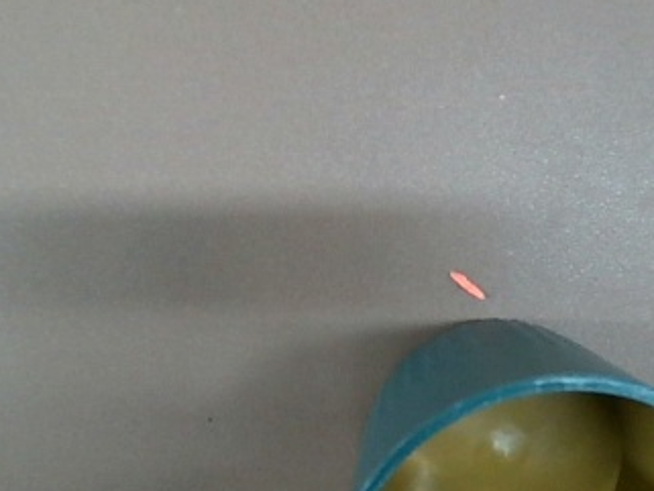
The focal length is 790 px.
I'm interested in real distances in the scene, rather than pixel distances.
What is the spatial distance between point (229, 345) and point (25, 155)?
0.078 metres

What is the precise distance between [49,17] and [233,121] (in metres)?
0.059

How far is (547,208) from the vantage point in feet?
0.713

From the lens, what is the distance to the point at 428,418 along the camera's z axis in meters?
0.130

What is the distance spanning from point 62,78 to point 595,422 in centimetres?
17.5

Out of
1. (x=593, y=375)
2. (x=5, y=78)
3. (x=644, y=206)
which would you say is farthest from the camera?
(x=5, y=78)

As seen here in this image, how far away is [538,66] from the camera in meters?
0.217

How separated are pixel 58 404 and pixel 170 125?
0.087m

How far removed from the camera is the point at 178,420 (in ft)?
0.759

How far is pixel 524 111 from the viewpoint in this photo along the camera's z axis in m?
0.218

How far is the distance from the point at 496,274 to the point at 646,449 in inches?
2.48

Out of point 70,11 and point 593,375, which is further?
point 70,11

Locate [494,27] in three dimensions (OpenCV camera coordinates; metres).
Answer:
(0.047, -0.060, 0.218)

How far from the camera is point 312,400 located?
8.94 inches

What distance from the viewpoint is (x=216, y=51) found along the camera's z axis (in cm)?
22.8

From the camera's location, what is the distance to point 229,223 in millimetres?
228

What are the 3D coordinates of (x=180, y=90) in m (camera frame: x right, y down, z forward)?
(-0.040, -0.043, 0.229)

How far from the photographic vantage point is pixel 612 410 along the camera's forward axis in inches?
7.86

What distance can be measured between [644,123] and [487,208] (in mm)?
50

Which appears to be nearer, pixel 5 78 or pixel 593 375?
pixel 593 375

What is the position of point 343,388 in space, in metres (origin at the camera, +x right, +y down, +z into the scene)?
(0.005, 0.041, 0.226)

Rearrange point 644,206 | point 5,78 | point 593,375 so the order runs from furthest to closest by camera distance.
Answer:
1. point 5,78
2. point 644,206
3. point 593,375

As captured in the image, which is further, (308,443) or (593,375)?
(308,443)
